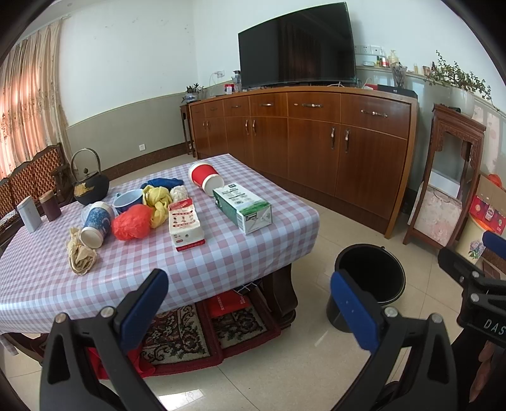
[request] Give the 3D coordinates of the black teapot relative to the camera origin, in metres, with the axis convention x right, y down, z forward.
[reply] (-0.504, -0.086, 0.468)
